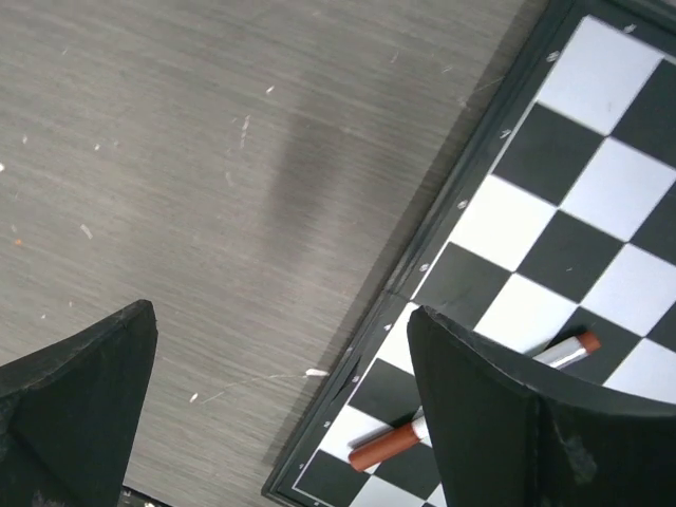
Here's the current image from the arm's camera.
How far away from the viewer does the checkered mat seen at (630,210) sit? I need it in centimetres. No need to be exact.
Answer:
22
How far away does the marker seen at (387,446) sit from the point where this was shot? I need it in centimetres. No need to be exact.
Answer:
26
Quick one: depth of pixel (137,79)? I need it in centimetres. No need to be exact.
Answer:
23
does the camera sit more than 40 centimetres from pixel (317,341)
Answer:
No
